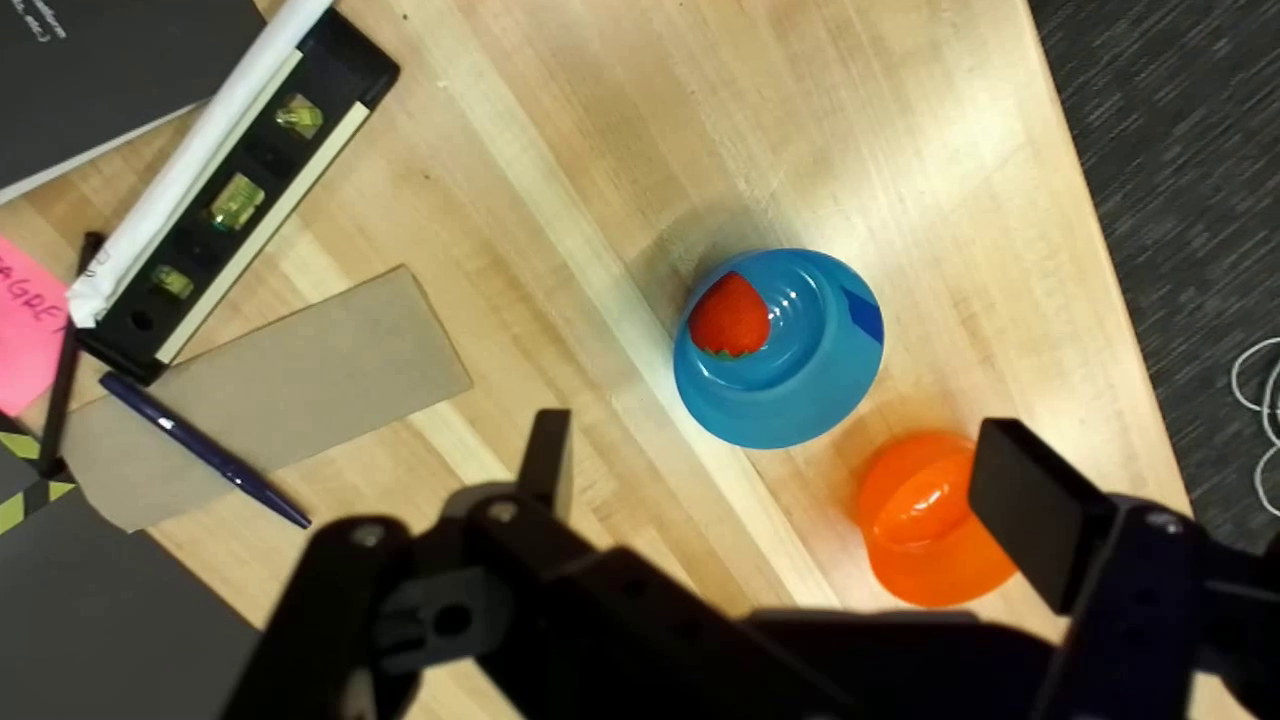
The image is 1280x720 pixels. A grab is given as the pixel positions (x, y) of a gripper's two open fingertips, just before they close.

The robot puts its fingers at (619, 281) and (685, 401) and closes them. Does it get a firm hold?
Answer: No

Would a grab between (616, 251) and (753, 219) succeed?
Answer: No

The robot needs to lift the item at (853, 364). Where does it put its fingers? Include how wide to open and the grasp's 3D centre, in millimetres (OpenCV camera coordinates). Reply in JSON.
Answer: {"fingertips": [[647, 372], [775, 337]], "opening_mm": 78, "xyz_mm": [41, -3, 432]}

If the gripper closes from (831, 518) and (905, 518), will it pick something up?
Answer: Yes

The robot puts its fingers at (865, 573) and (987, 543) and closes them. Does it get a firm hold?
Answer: Yes

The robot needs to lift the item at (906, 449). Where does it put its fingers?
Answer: [[838, 541], [940, 508]]

